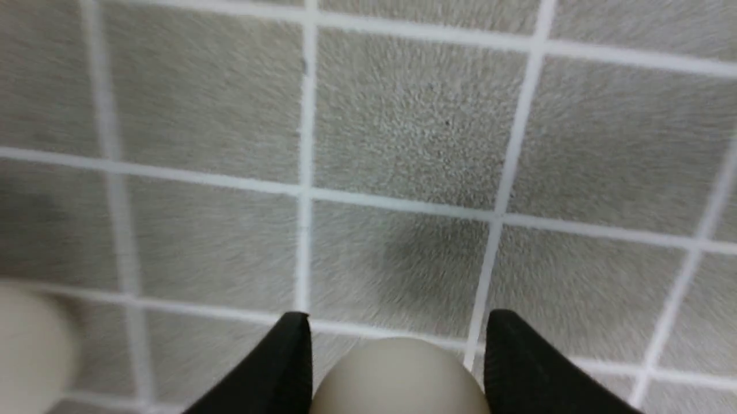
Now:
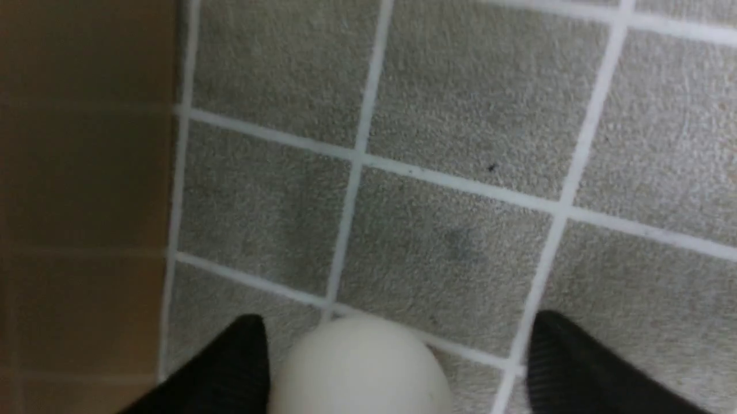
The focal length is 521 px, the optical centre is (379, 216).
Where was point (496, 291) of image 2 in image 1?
[91, 257]
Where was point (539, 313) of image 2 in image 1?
on the gripper
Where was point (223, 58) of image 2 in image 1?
out of view
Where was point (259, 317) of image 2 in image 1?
on the gripper
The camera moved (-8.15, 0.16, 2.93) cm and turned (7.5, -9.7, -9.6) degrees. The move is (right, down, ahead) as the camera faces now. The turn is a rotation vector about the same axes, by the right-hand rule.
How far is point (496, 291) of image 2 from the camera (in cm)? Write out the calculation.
In image 1: (91, 257)
Lens distortion: small
With the camera's turn undone = (91, 257) rotated by (-7.5, 9.7, 9.6) degrees = (186, 282)
Shift in x = 186 - 496 = -310 px
Pixels from centre = 186 - 379 = -193 px
Depth = (focal length * move right - pixels from centre * move ahead) / shift = (521 * (-8.15) - (-193) * 2.93) / (-310) = (-4246.15 - (-565.49)) / (-310) = -3680.66 / (-310) = 11.9 cm
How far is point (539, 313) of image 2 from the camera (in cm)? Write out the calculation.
In image 1: it moves with the camera, so can't triangulate
Depth by eye ~ 11.3 cm
